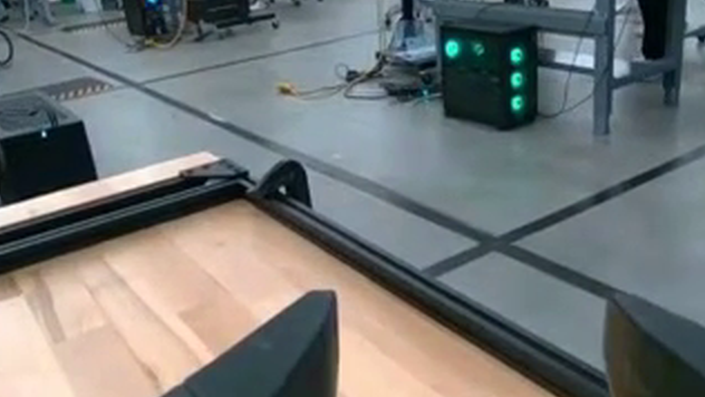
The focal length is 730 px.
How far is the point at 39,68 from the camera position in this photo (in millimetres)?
5385

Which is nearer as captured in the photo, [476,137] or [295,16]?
[476,137]

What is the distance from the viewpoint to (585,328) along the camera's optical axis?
2110mm

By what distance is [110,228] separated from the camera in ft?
2.444

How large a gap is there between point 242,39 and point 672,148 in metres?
3.946

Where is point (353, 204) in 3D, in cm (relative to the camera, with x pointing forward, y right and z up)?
(316.1, 1.0, -2.6)

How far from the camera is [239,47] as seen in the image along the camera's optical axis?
5.966 meters

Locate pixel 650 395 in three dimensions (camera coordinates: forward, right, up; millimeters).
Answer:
(83, 36, -24)

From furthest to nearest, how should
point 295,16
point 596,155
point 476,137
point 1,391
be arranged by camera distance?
point 295,16, point 476,137, point 596,155, point 1,391

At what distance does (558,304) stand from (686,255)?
55.8 cm

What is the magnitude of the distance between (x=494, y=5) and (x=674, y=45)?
3.419 feet

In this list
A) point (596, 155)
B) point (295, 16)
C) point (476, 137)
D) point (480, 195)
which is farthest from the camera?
point (295, 16)

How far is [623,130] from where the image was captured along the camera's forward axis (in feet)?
12.030

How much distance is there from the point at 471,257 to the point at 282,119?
211.7 cm

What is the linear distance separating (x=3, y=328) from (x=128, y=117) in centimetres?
415.1

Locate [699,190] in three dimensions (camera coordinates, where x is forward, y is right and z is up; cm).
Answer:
(290.1, 144.7, 3.3)

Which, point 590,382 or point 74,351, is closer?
point 590,382

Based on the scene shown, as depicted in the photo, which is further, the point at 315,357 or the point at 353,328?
the point at 353,328

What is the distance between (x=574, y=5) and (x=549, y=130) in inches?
28.40

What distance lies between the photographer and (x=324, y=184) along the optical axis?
3.417m

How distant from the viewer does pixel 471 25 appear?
3.842 metres

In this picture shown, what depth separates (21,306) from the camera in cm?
63.1

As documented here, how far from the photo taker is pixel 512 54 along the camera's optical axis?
146.01 inches
